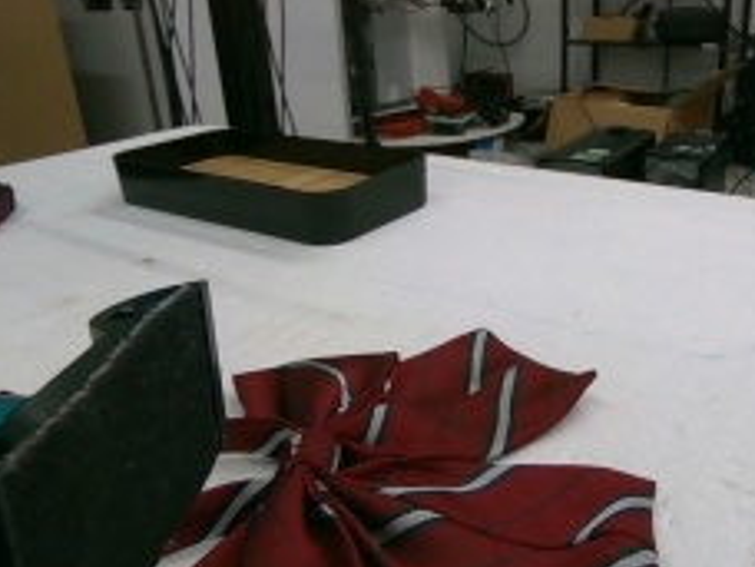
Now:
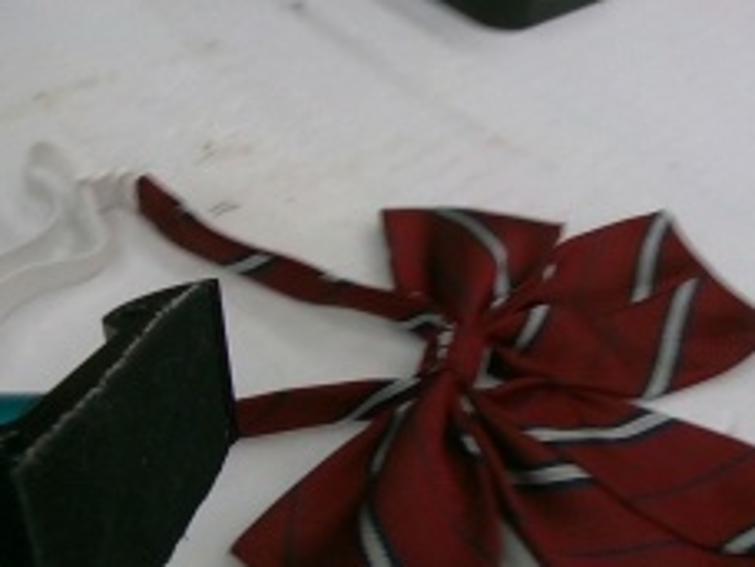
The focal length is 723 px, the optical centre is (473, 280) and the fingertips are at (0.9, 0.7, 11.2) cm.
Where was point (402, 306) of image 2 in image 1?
[255, 431]
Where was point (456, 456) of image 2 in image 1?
[315, 523]
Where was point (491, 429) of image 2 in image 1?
[345, 498]
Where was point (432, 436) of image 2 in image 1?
[291, 512]
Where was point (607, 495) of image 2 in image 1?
[460, 527]
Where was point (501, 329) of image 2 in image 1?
[349, 429]
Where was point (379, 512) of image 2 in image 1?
out of view
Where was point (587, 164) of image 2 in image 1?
[417, 315]
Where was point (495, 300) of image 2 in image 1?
[340, 407]
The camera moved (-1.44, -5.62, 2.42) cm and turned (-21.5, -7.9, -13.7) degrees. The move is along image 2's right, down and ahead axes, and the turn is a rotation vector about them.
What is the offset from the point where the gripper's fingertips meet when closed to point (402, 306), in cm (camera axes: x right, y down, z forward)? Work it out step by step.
Match in image 1: (255, 431)
Lens distortion: small
Without the rotation = (255, 431) rotated by (21.5, 7.9, 13.7) degrees = (363, 115)
Parallax in y = 115 - 306 = -191 px
Pixels from centre = 115 - 280 = -165 px
Depth = (focal length * move down - pixels from centre * move ahead) / parallax = (723 * (-5.62) - (-165) * 2.42) / (-191) = (-4063.26 - (-399.3)) / (-191) = -3663.96 / (-191) = 19.2 cm
Right of the camera = (x - centre x) * depth / focal length = (402 - 473) * 19.2 / 723 = -1.9 cm
Down from the camera = (y - centre y) * depth / focal length = (306 - 280) * 19.2 / 723 = 0.7 cm
From the fingertips = (right, down, depth) - fingertips = (-1.9, 0.7, 19.2) - (0.9, 0.7, 11.2) = (-2.8, 0.0, 8.0) cm
Between the fingers? no
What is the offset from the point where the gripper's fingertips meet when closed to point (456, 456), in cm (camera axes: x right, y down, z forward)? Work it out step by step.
Match in image 1: (315, 523)
Lens distortion: small
Without the rotation = (315, 523) rotated by (21.5, 7.9, 13.7) degrees = (404, 214)
Parallax in y = 214 - 456 = -242 px
Pixels from centre = 214 - 280 = -66 px
Depth = (focal length * move down - pixels from centre * move ahead) / parallax = (723 * (-5.62) - (-66) * 2.42) / (-242) = (-4063.26 - (-159.72)) / (-242) = -3903.54 / (-242) = 16.1 cm
Right of the camera = (x - centre x) * depth / focal length = (456 - 473) * 16.1 / 723 = -0.4 cm
Down from the camera = (y - centre y) * depth / focal length = (456 - 280) * 16.1 / 723 = 3.9 cm
From the fingertips = (right, down, depth) - fingertips = (-0.4, 3.9, 16.1) - (0.9, 0.7, 11.2) = (-1.3, 3.2, 4.9) cm
Between the fingers? no
